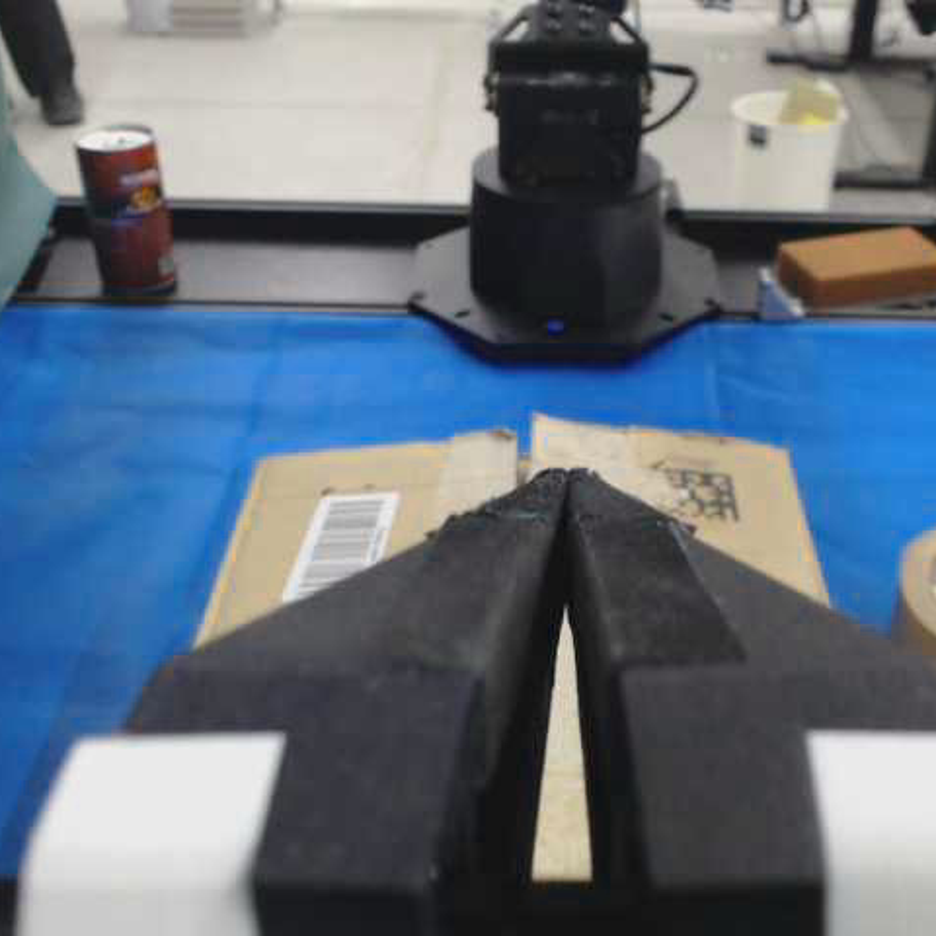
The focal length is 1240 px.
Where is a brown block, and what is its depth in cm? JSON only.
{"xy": [862, 264], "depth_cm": 85.1}
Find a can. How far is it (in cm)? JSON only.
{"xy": [127, 205], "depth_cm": 84.9}
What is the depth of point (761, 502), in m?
0.460
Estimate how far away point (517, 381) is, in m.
0.754
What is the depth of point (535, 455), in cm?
47.2
